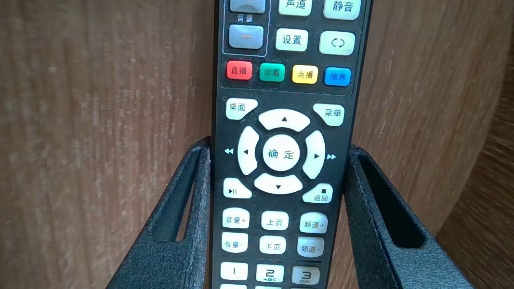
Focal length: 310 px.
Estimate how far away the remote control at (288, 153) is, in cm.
10.6
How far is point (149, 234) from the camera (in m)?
0.076
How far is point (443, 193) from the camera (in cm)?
16.6
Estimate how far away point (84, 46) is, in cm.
12.5
